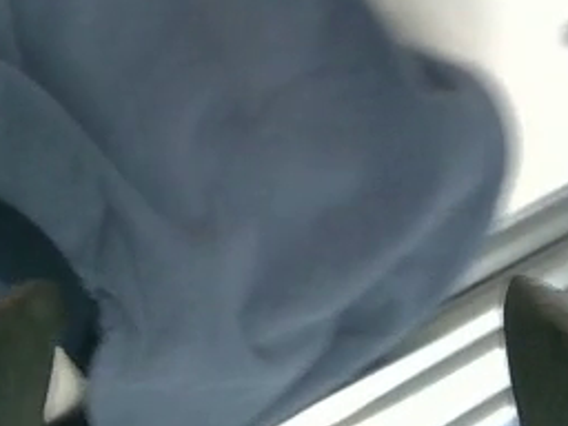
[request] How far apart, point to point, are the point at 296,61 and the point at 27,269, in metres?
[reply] approximately 0.112 metres
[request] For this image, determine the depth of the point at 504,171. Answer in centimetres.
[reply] approximately 34.2 centimetres
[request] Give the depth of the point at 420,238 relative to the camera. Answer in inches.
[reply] approximately 12.6 inches
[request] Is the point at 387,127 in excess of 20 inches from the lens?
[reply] no
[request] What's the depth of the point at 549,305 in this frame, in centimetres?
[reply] approximately 13.0 centimetres
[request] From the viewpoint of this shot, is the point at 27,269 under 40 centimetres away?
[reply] yes
